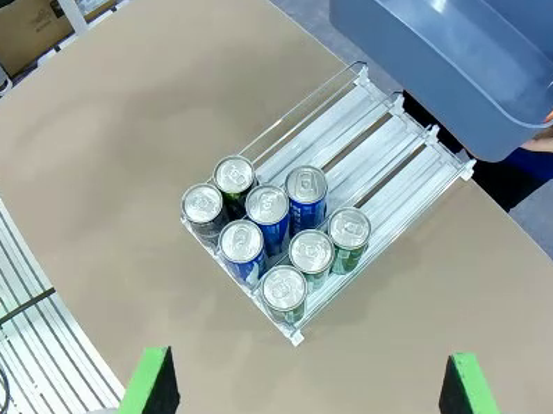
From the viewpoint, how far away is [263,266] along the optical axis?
2.112 ft

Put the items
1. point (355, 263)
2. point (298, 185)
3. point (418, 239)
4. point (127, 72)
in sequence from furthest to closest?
point (127, 72)
point (418, 239)
point (355, 263)
point (298, 185)

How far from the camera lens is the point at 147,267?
0.716 m

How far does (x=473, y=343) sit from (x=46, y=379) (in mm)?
709

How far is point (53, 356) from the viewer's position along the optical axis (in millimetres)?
802

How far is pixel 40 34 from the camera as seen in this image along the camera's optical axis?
1858mm

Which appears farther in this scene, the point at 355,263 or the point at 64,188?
the point at 64,188

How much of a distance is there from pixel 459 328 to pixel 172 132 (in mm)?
532

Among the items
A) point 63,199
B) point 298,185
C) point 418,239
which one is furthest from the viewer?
point 63,199

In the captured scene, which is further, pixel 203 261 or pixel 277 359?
pixel 203 261

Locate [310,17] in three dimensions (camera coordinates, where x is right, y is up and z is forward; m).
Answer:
(0.134, 0.782, 1.963)

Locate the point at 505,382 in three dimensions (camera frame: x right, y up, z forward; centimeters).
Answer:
(32.2, -24.8, 62.7)

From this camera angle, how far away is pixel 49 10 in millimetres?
1789

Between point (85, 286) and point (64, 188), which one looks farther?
point (64, 188)

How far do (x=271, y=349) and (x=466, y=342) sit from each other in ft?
0.898

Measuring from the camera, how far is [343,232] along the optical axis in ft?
1.880

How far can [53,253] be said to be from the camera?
2.395 ft

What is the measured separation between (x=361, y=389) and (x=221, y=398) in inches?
7.52

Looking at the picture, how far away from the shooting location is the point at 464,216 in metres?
0.718

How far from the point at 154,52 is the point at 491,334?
72.6cm

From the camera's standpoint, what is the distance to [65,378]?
78.7cm

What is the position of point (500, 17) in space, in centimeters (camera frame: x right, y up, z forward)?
(27.1, 23.4, 54.0)

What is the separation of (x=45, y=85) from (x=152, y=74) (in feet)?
0.695
